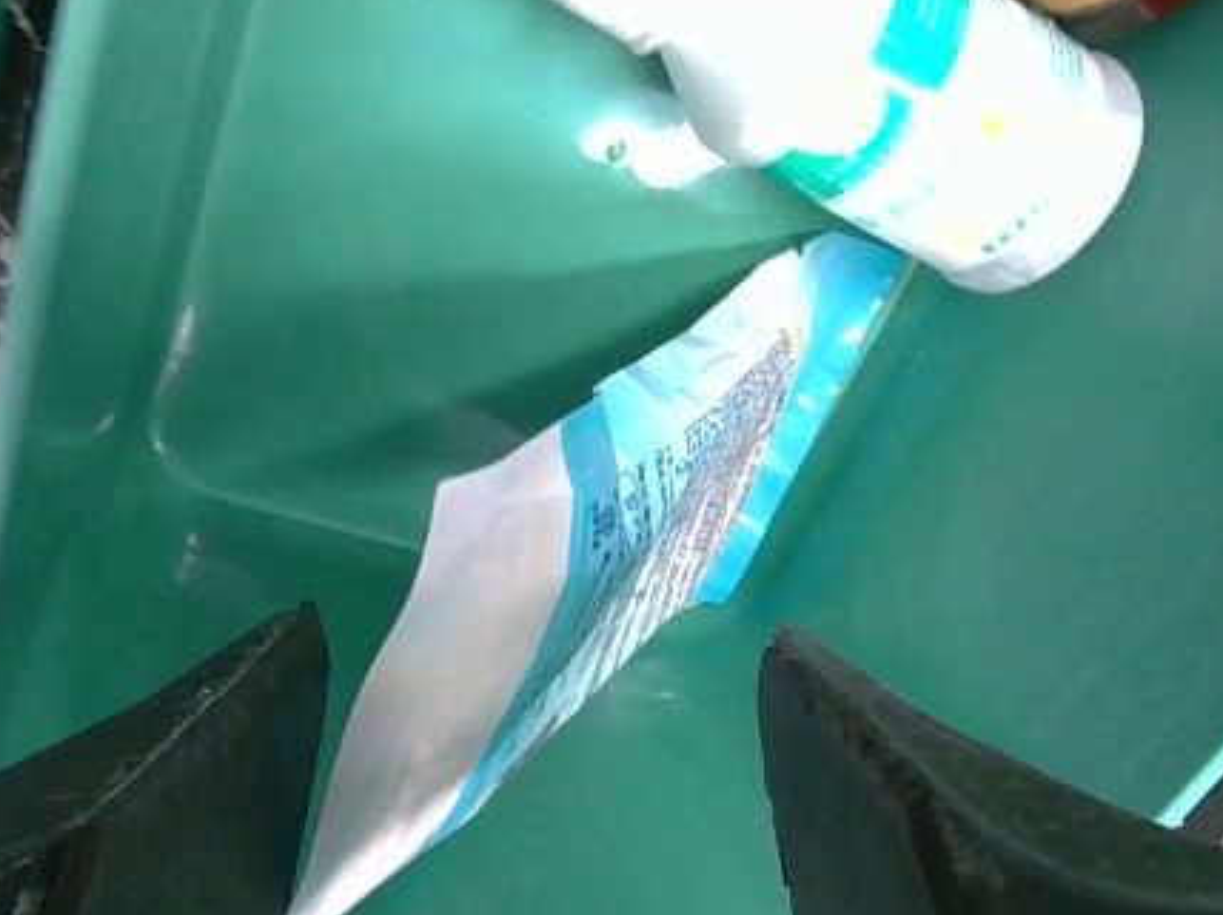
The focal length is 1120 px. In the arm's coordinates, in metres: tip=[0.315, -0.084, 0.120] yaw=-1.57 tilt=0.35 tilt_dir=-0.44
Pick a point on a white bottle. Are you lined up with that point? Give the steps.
White bottle: at (845, 61)
Going straight down, the gripper lands at: (535, 637)
Error right in the picture ≈ 0.054 m
Error up in the picture ≈ 0.062 m
Picture right, in the arm's axes = (cos(yaw), sin(yaw)) = (cos(-1.57), sin(-1.57)) = (0.001, -1.000)
Picture up, in the arm's axes = (-sin(yaw), cos(yaw)) = (1.000, 0.001)
Move = error right * picture right + error up * picture up = 0.054 * (0.001, -1.000) + 0.062 * (1.000, 0.001) = (0.062, -0.054) m
Goal = tip + move = (0.315, -0.084) + (0.062, -0.054) = (0.377, -0.138) m
Distance to move = sqrt(0.062^2 + (-0.054)^2) = 0.082 m
Lined up (within 0.02 m)? 0.082 >= 0.02, so no
